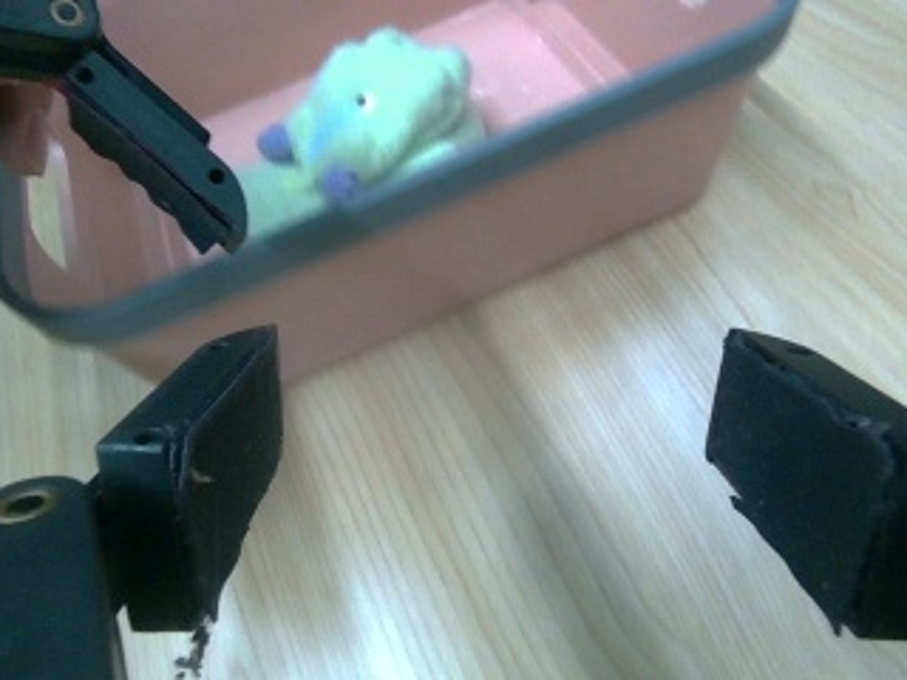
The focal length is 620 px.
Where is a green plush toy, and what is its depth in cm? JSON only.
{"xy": [384, 120], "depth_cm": 24.0}
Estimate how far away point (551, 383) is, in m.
0.23
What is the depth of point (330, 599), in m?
0.21
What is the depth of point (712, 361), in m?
0.22
